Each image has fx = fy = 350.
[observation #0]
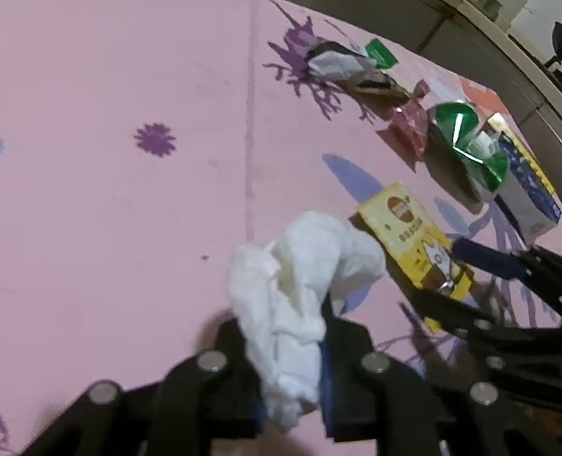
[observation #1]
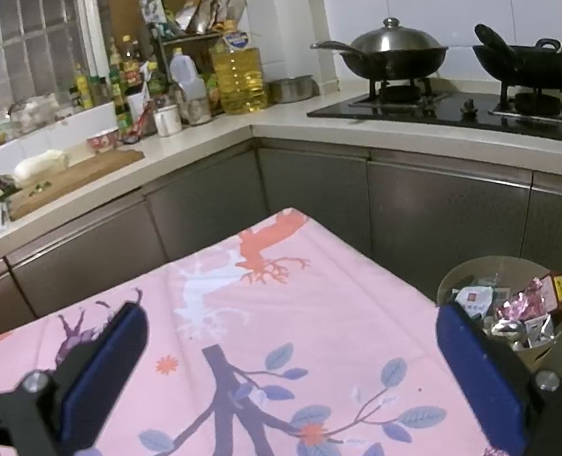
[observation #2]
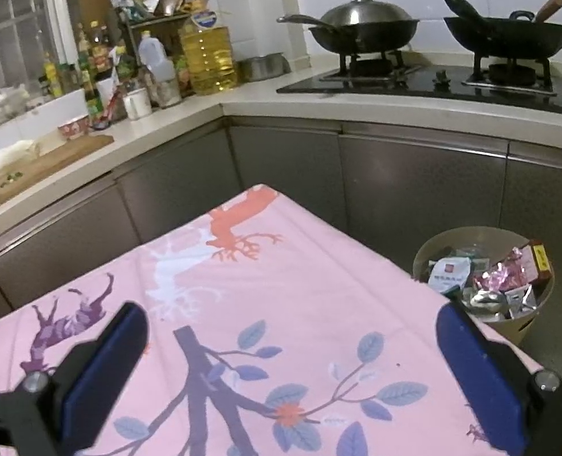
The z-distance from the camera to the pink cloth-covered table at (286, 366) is 34.7 cm.
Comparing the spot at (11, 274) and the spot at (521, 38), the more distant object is the spot at (11, 274).
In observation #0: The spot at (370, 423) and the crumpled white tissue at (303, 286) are 4.2 cm apart.
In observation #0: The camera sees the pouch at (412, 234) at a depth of 23.0 cm.
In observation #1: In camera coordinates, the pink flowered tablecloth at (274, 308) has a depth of 47.1 cm.
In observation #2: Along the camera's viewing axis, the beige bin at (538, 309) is 35.5 cm out.
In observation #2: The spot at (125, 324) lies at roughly 10.5 cm from the camera.
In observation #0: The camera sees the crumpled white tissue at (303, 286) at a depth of 9.7 cm.
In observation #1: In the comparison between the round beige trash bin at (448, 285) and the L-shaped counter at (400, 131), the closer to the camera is the round beige trash bin.
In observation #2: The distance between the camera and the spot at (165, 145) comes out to 86.2 cm.
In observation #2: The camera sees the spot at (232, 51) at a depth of 111.1 cm.
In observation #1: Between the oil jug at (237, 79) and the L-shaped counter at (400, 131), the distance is 67.3 cm.
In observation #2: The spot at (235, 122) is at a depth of 96.3 cm.
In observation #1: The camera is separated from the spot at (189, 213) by 91.8 cm.
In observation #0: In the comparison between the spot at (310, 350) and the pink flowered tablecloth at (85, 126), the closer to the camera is the spot at (310, 350).
